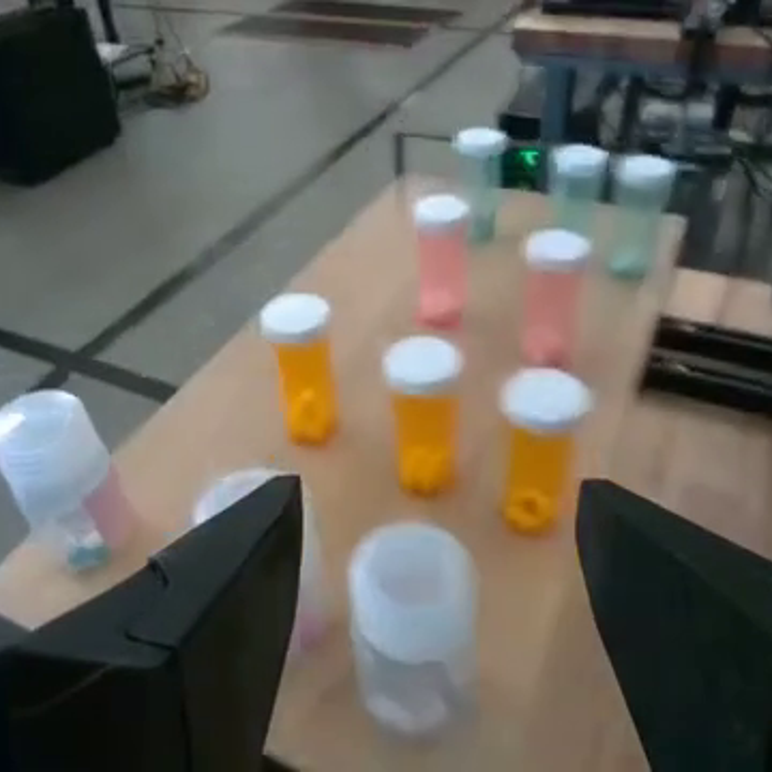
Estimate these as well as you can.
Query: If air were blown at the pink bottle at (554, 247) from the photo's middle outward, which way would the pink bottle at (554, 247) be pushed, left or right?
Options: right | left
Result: right
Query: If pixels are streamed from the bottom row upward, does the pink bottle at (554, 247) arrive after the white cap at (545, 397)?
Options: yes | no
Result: yes
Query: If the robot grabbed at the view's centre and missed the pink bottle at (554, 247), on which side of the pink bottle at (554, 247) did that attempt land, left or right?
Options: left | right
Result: left
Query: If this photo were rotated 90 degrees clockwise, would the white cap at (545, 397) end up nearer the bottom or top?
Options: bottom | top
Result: bottom
